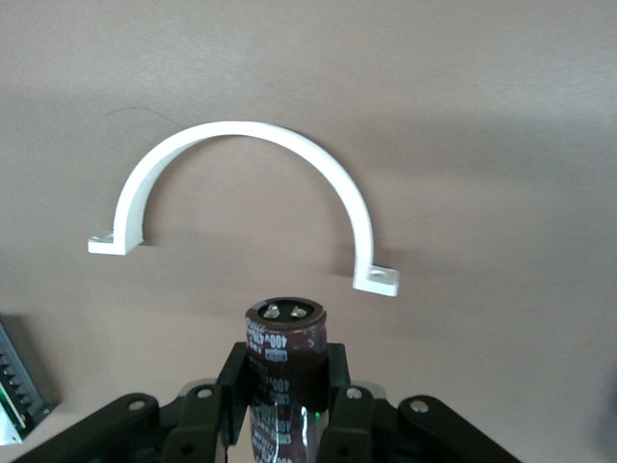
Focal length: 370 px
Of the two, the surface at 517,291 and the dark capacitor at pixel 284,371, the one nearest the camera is the dark capacitor at pixel 284,371.
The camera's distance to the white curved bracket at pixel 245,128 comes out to 8.1 in.
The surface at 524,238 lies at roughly 9.2 in from the camera.
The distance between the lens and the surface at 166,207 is 9.9 in.
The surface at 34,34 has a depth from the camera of 8.8 in.
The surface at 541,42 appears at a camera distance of 7.9 in.
